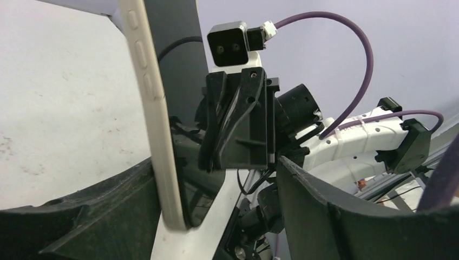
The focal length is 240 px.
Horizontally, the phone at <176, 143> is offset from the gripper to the left.
